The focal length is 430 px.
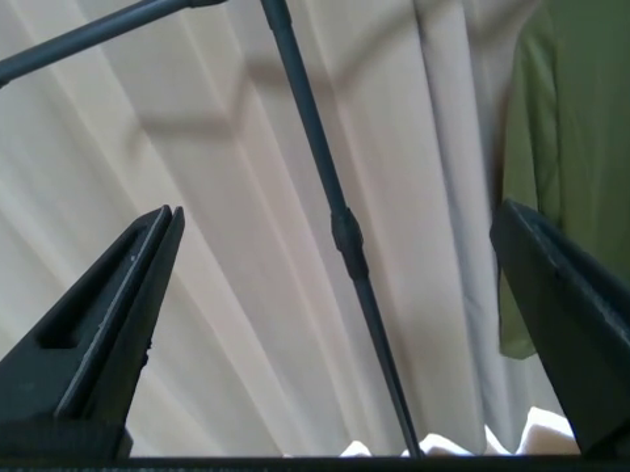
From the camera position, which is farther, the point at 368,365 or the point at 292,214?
the point at 368,365

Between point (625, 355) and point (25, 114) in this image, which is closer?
point (625, 355)

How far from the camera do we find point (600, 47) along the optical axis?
48.2 centimetres

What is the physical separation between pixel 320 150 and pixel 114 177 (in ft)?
1.241

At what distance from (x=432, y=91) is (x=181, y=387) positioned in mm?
768

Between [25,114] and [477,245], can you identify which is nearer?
[25,114]

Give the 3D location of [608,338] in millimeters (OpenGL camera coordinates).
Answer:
(76, -27, -112)

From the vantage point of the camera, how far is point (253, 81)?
557 millimetres

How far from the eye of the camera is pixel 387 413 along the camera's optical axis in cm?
101.4

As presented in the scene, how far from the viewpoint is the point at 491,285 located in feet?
2.475

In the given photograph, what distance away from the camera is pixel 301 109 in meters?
0.431

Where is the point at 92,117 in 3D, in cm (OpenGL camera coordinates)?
(-31.2, 16.7, -59.6)

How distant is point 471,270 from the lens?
74.1cm

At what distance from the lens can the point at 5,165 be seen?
0.615 meters

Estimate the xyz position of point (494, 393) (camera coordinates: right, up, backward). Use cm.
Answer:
(38.6, -34.2, -93.5)

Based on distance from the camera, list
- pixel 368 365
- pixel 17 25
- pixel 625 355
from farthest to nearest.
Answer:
pixel 368 365 → pixel 17 25 → pixel 625 355

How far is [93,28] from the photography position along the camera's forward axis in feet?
1.264

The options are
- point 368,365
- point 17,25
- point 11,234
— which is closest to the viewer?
point 17,25

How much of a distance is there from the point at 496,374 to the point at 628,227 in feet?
1.453

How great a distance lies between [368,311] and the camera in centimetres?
57.1

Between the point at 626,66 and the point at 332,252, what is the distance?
0.462 meters

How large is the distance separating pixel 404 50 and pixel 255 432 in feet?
3.096

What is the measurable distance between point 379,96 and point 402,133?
63mm
